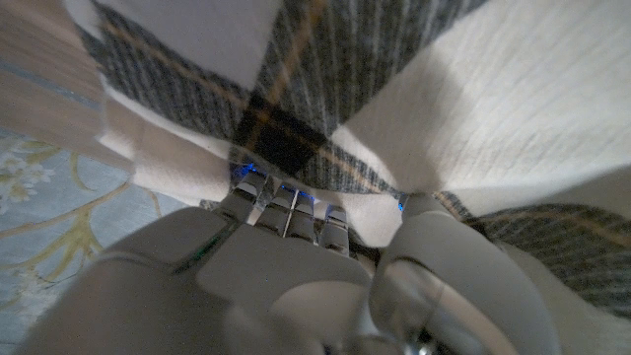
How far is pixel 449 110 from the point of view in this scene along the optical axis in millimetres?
73

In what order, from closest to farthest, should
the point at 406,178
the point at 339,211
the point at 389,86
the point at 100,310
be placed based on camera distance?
the point at 100,310 < the point at 389,86 < the point at 406,178 < the point at 339,211

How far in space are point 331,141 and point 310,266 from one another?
49 mm

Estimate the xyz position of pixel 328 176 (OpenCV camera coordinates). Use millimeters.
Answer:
(4, -4, 104)

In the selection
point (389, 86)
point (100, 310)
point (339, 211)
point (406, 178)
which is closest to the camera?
point (100, 310)

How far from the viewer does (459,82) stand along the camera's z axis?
0.067m

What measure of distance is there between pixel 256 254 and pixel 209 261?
1.2 cm

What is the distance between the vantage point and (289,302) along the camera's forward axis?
5.7 centimetres

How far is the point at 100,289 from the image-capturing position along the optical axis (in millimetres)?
46

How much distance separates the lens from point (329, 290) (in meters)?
0.061

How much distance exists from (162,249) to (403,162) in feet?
0.282

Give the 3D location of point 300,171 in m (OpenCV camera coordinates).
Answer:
(-0.009, -0.006, 0.106)

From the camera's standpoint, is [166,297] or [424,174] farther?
[424,174]

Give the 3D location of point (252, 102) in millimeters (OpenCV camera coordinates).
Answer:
(-27, -31, 88)

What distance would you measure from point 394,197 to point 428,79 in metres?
0.052

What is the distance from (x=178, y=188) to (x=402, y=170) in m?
0.116

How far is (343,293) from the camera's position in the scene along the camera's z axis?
61 mm

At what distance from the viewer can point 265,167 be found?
11.0 cm

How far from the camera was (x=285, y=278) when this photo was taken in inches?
2.42

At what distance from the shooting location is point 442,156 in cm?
8.3

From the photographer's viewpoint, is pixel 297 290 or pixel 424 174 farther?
pixel 424 174

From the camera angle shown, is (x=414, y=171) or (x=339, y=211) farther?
(x=339, y=211)

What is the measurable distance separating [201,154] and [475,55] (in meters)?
0.120
